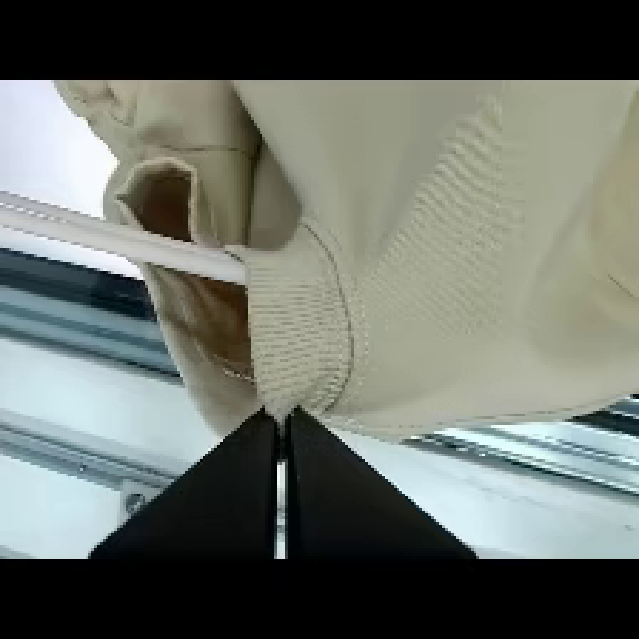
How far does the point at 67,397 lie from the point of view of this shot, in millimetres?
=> 554
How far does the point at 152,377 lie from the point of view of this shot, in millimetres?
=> 525
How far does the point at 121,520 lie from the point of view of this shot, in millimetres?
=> 558
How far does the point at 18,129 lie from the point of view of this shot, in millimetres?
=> 502
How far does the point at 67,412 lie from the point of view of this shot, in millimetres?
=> 557
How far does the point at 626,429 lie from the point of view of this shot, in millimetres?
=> 422
